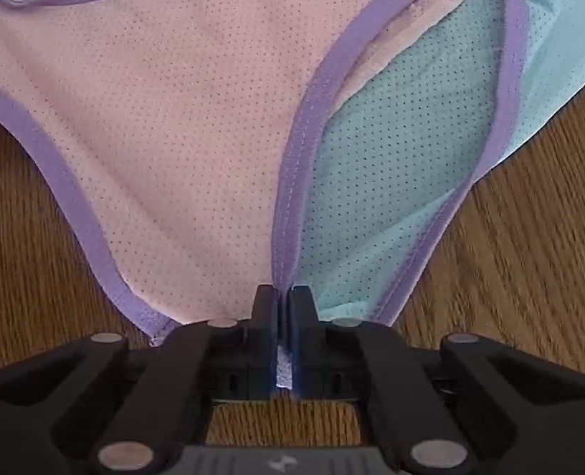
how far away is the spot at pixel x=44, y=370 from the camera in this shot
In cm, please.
8.0 cm
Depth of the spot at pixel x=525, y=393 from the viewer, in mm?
78 mm
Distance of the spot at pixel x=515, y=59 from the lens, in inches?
7.8 in
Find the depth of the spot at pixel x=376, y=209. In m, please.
0.190 m
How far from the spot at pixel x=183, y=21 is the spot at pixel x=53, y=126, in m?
0.069 m
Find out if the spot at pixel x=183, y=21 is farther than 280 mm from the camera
nope
